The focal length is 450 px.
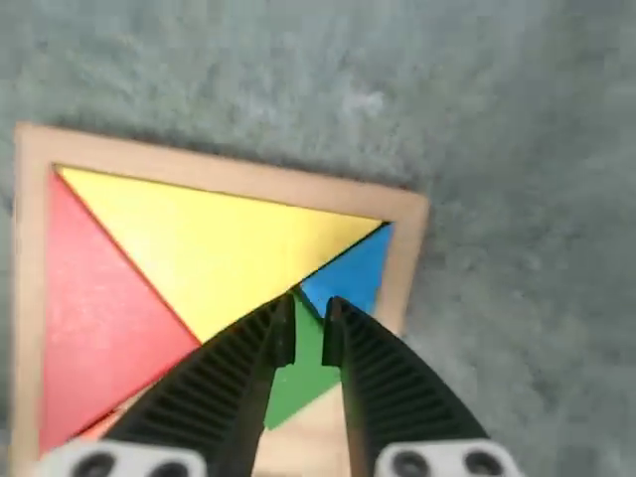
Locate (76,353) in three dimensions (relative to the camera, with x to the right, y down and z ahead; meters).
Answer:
(-0.075, 0.038, 0.144)

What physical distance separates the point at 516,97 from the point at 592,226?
49mm

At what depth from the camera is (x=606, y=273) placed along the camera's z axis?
0.151m

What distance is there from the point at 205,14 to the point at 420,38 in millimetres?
65

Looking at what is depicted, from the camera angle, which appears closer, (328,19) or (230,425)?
(230,425)

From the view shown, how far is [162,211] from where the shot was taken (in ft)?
0.449

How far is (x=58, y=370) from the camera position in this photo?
0.146 meters

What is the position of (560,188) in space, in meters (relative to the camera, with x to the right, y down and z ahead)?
(0.080, -0.014, 0.146)

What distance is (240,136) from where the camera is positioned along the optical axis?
14.2 centimetres

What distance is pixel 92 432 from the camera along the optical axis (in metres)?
0.149

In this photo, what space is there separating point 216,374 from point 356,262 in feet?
0.197

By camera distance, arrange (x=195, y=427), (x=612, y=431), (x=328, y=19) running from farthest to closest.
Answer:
1. (x=612, y=431)
2. (x=328, y=19)
3. (x=195, y=427)

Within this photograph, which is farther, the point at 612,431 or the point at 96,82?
the point at 612,431

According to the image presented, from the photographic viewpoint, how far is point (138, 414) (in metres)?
0.082

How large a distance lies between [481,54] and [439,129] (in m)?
0.025

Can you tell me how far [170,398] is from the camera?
87 millimetres

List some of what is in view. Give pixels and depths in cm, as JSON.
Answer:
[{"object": "yellow triangle", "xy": [230, 238], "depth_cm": 13.9}, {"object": "red triangle", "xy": [100, 319], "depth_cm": 14.2}]

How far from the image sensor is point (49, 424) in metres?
0.149
